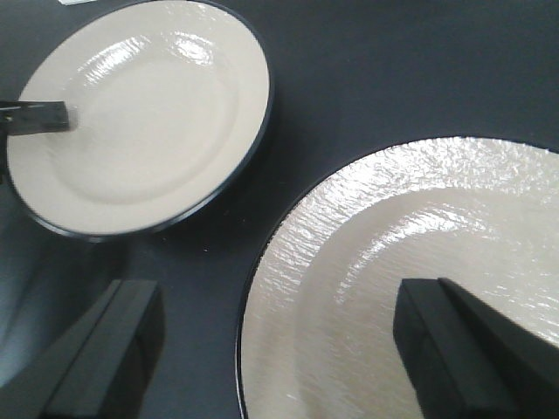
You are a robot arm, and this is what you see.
Q: Need to know the nearer one: point (107,141) or point (465,375).
A: Point (465,375).
Q: Does point (251,66) fall at a range of less than 51 centimeters from the camera? Yes or no?
A: Yes.
Q: distance from camera to point (162,73)? Measure in cm.
A: 35.9 centimeters.
